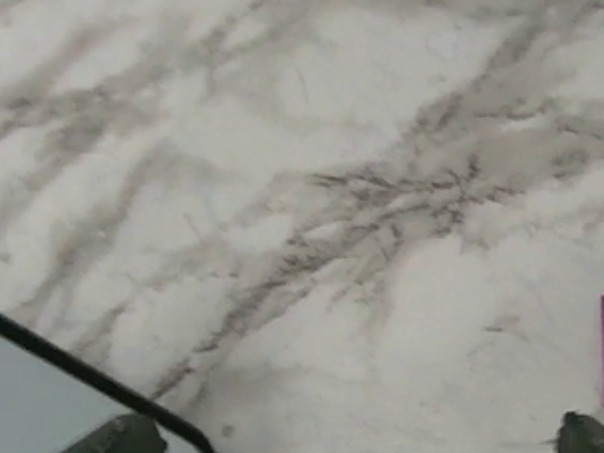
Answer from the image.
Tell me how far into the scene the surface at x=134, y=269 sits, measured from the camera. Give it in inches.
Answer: About 16.3 inches
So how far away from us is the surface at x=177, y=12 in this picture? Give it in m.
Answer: About 0.467 meters
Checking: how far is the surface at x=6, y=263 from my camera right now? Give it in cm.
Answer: About 45.1 centimeters
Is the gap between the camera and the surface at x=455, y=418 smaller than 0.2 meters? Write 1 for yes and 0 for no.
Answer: 0
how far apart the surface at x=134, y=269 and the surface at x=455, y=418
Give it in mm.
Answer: About 174 millimeters
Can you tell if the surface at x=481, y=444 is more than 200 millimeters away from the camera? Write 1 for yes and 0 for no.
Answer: 1
